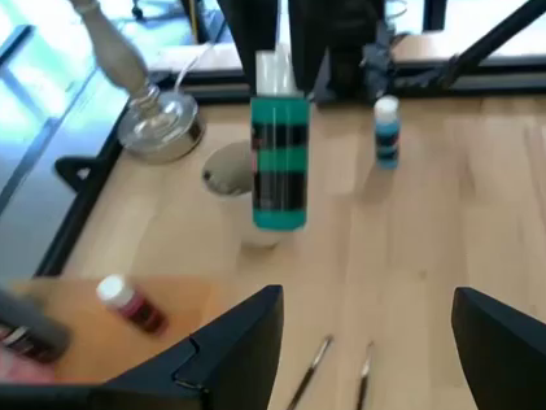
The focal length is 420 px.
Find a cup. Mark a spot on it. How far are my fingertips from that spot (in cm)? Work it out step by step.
Where the fingertips would meet: at (367, 304), depth ≈ 11.0 cm
Cup: at (227, 168), depth ≈ 47.9 cm
Ahead = object depth − fingertip depth = 47.9 − 11.0 = 36.9 cm
Right of the fingertips ≈ -12.5 cm
Down from the fingertips ≈ -9.1 cm
Total distance = √(ahead² + right² + down²) = √(36.9² + (-12.5)² + (-9.1)²) = 40.0 cm
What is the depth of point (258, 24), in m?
0.236
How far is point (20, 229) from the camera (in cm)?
179.0
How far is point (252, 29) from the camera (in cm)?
23.3
